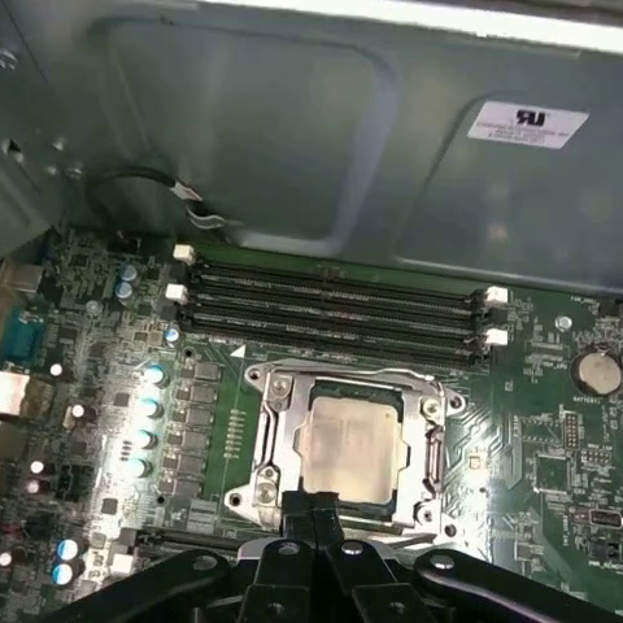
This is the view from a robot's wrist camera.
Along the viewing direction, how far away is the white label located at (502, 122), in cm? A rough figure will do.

~15 centimetres

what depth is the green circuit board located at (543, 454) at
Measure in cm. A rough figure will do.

~23 centimetres

